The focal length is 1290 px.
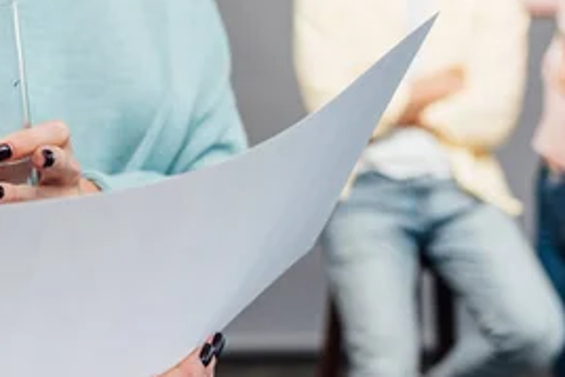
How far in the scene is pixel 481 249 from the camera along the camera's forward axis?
8.62ft

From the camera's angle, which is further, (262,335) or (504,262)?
(262,335)

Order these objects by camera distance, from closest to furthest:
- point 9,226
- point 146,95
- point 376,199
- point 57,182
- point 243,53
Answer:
point 9,226, point 57,182, point 146,95, point 376,199, point 243,53

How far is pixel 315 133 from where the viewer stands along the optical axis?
805 mm

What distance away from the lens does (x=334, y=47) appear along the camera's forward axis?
105 inches

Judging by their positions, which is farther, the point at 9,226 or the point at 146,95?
the point at 146,95

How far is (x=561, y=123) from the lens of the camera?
117 inches

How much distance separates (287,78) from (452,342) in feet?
5.12

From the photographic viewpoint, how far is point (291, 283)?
441cm

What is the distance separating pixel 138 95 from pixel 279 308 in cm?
339

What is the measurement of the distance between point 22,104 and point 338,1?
6.12 feet

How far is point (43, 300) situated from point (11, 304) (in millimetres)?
20

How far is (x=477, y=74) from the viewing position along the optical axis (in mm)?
2694

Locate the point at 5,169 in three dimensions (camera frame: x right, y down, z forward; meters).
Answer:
(-0.18, -0.01, 0.85)

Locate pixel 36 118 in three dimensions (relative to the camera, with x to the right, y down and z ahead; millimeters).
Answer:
(-200, -57, 1044)

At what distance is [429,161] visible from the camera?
2.62 metres

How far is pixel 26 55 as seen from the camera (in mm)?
1055

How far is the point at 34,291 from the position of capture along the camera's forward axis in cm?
72

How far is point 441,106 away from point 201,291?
1.86 meters

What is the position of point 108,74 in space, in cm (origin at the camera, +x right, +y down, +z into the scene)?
(-14, -9, 107)

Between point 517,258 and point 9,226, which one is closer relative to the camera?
point 9,226

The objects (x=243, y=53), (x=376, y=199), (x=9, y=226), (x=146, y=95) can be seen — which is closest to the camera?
(x=9, y=226)

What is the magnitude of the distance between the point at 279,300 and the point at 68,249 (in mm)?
3738
